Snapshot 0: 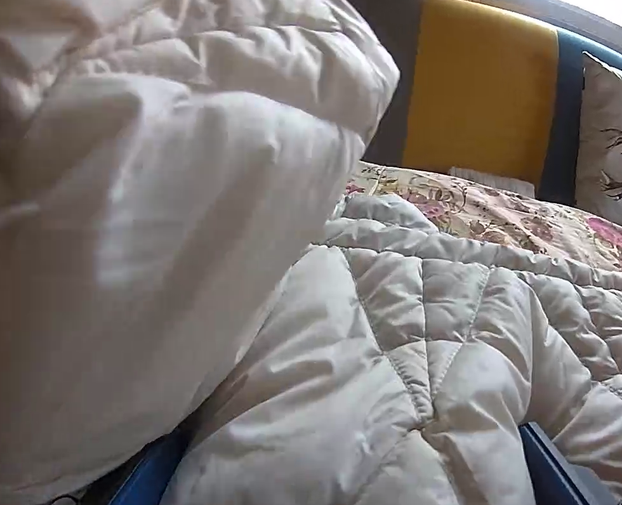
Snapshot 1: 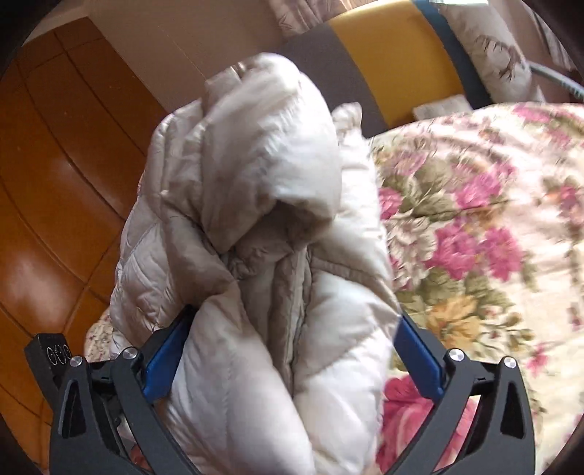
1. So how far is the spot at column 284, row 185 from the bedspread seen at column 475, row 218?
About 0.168 m.
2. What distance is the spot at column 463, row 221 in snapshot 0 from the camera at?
About 0.344 m.
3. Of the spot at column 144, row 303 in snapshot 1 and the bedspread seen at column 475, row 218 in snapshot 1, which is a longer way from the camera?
The bedspread seen at column 475, row 218 in snapshot 1.
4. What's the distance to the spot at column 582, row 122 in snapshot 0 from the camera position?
About 0.808 m.
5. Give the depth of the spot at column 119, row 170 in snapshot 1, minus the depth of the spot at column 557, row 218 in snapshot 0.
0.560 m.
